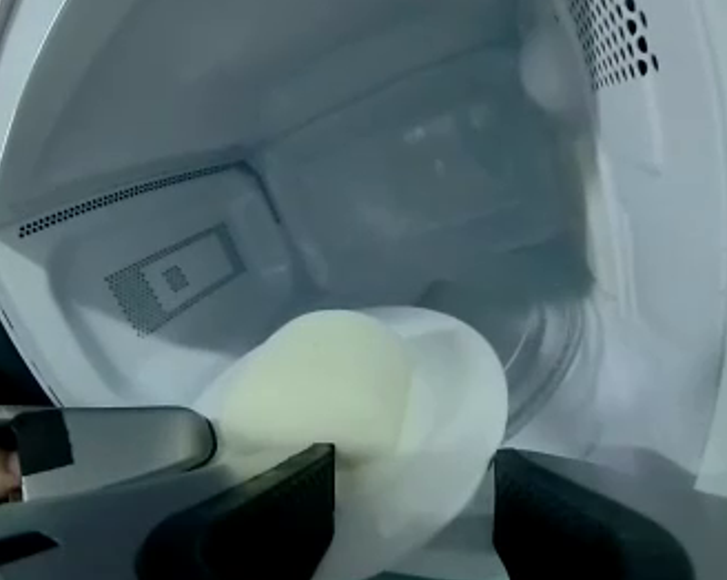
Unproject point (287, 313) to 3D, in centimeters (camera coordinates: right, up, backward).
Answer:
(-8.0, -2.4, -34.9)

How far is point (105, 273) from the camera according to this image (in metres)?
0.227

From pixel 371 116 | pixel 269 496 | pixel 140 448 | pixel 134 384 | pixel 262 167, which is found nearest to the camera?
pixel 269 496

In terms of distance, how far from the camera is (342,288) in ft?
1.200

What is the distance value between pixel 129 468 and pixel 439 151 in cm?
29.2

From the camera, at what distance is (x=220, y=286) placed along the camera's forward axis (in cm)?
32.2

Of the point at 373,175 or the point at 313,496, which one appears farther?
the point at 373,175

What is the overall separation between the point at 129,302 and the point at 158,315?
27 mm

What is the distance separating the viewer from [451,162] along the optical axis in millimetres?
273

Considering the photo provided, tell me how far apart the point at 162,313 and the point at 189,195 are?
0.353 ft

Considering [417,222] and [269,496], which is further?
[417,222]

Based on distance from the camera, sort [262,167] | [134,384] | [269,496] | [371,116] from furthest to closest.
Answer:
[262,167]
[371,116]
[134,384]
[269,496]

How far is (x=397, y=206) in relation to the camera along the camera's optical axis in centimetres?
31.5

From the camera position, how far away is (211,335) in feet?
0.969

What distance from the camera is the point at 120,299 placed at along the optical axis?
0.779 feet

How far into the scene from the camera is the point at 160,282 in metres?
0.271

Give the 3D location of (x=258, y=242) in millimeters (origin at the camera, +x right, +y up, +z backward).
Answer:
(-115, 51, -359)

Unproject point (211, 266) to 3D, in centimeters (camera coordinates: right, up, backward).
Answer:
(-14.8, 2.2, -31.9)

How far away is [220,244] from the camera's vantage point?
0.329m

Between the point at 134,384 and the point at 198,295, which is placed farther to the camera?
the point at 198,295

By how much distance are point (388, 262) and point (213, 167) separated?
19.6 centimetres

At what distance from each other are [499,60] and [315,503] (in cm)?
29.5

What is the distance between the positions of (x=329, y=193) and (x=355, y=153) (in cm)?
5.2
